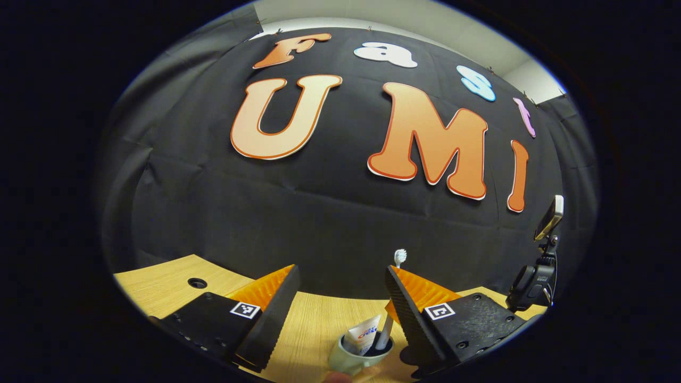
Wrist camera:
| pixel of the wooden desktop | x=314, y=319 |
